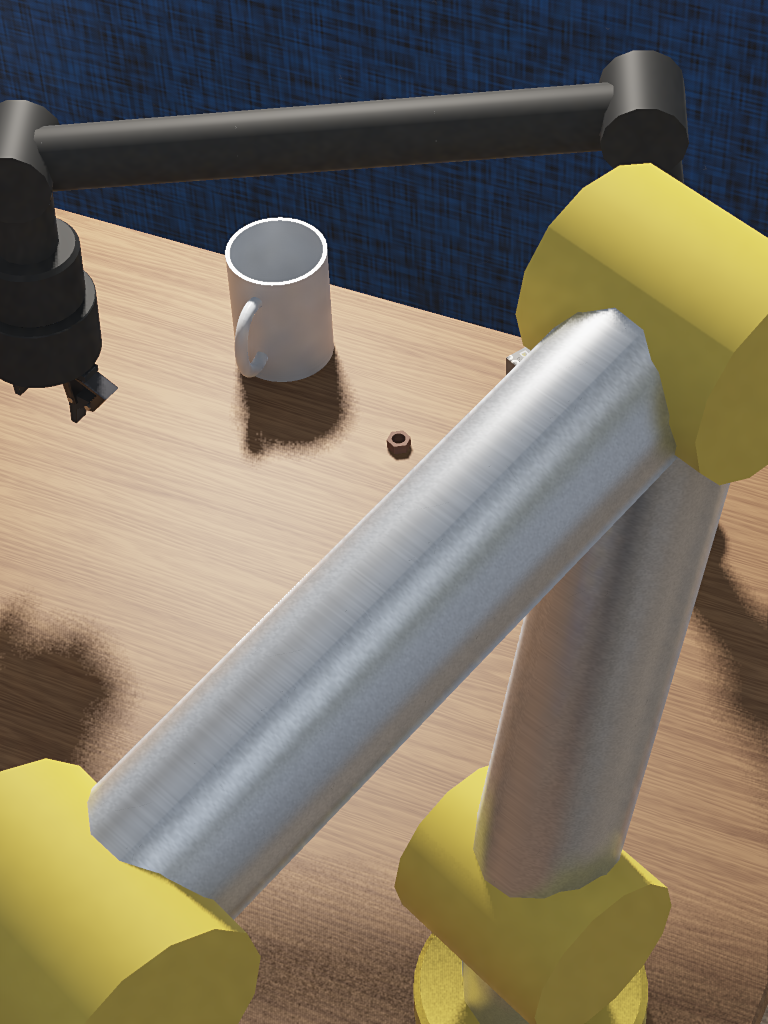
In the depth comparison of the point at (598, 771) and the mug located at (280, 312), the closer one is the point at (598, 771).
Of the pair the point at (94, 277) and the point at (695, 718), the one farther out is the point at (94, 277).
The distance from the camera to the point at (356, 810) is 1.59 m.
The straight-line distance between the nut located at (400, 446) and the mug located at (280, 312) is 0.14 m.
Seen from the camera, the nut located at (400, 446) lies at a depth of 1.81 m.
Seen from the camera, the point at (329, 340) lies at a depth of 1.88 m.
Of the point at (552, 986) and the point at (171, 481), the one in front from the camera's view is the point at (552, 986).
